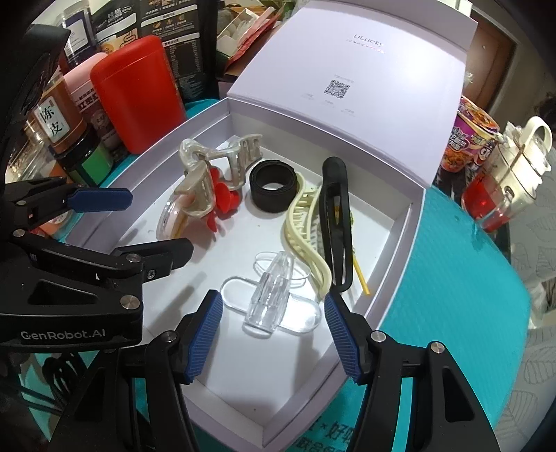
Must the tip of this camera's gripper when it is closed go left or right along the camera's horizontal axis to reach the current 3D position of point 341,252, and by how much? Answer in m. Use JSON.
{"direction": "right", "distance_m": 0.046}

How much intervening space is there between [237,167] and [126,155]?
0.22 metres

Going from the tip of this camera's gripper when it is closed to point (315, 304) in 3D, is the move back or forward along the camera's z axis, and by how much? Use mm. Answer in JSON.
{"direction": "forward", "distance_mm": 26}

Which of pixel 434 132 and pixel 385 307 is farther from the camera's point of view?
pixel 434 132

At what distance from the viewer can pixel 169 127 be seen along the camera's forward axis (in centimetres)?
23.1

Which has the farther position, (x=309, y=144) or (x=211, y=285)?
(x=309, y=144)

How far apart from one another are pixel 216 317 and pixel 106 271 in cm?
5.8

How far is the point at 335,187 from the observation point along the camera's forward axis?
163 millimetres

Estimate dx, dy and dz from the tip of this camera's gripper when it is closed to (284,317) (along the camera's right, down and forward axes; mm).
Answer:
(7, 23, 23)

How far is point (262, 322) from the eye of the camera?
148 mm

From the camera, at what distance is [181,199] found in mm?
129

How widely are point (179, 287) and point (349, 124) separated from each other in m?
0.20

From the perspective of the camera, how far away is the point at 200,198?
134 mm

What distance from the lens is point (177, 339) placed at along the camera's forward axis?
0.07 m

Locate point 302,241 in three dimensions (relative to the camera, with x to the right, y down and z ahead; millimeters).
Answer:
(22, 3, 160)

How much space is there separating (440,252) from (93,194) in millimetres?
315

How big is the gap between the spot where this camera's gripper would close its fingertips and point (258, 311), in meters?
0.03

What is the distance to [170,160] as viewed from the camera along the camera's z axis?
18.8 centimetres

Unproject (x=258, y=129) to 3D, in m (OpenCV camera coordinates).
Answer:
(-0.016, -0.116, 0.211)

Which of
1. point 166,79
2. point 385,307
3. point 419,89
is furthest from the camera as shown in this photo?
point 166,79

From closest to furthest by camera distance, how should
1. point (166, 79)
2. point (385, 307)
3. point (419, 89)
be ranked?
point (385, 307) → point (419, 89) → point (166, 79)

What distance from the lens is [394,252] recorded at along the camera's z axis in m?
0.14

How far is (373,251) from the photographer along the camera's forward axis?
0.17 metres

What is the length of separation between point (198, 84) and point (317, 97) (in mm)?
208

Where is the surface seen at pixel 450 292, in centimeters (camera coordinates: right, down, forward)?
(17.6, 5.4, 15.3)

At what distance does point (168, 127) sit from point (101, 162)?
0.356 ft
